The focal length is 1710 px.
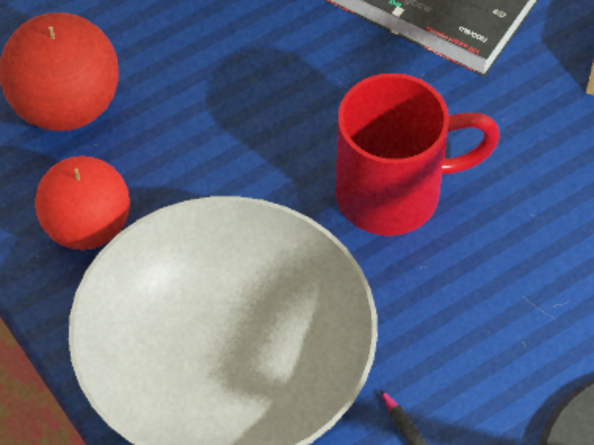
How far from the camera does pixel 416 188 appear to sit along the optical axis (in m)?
1.085

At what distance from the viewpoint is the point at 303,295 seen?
3.565 ft

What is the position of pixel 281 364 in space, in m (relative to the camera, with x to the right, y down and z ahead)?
(-0.010, 0.089, 1.070)

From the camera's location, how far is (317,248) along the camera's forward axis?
1079mm

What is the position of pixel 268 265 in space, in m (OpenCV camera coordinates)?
(-0.018, 0.028, 1.095)

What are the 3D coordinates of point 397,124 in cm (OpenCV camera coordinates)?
(6.6, -6.4, 113.2)

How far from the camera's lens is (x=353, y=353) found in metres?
1.049

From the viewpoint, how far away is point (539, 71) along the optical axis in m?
1.197

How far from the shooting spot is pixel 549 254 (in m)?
1.118

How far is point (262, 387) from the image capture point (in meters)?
1.061

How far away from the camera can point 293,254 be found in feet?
3.572

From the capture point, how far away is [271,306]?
1.091 m

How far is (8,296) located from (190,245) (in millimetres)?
123
